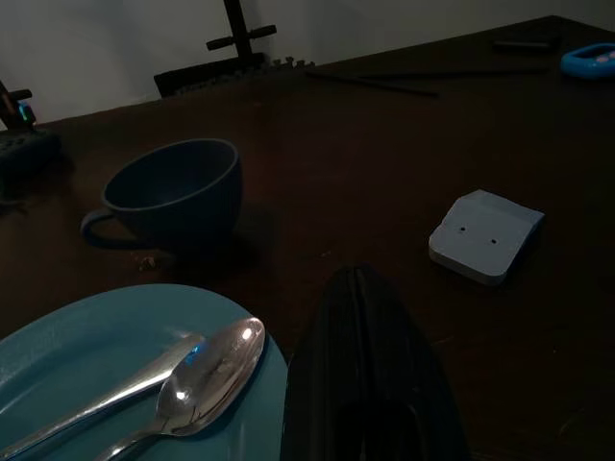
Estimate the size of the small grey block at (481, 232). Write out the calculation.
Actual size ≈ 4.9 cm
Endpoints: (448, 211), (518, 255)
Size in the image = √((518 - 448)² + (255 - 211)²) = 83 px
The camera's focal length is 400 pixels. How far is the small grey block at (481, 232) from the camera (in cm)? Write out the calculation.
Depth = focal length × actual size / size in the image = 400 × 4.9 / 83 = 23.6 cm
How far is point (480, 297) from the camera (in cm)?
21.3
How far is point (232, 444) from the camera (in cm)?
16.9
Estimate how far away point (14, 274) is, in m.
0.32
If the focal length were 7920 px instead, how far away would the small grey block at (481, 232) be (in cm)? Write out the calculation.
Depth = focal length × actual size / size in the image = 7920 × 4.9 / 83 = 467.6 cm
